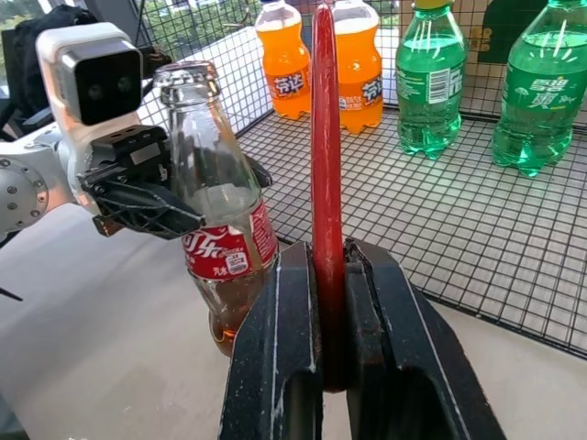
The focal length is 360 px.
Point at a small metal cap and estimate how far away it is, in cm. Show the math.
Location: (186, 82)
Edge pixels: (154, 86), (217, 79)
Size in pixels = √((217 − 154)² + (86 − 79)²) = 63 px
Physical size ≈ 3.0 cm
Depth = focal length × physical size ÷ size in pixels = 360 × 3.0 ÷ 63 = 17.1 cm
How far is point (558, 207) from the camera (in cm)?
29.0
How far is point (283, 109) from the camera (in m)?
0.471
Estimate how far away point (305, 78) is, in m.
0.445
